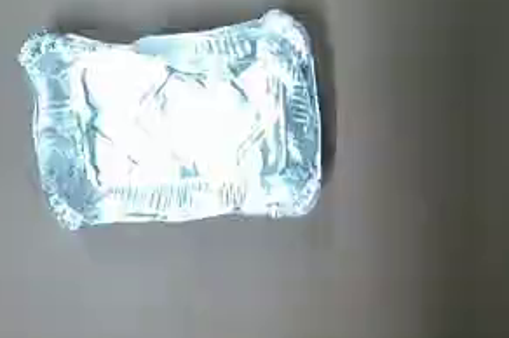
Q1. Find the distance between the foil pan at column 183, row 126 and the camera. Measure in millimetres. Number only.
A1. 557

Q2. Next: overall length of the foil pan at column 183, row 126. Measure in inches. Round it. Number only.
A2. 9

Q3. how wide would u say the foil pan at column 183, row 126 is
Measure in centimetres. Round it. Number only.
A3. 15

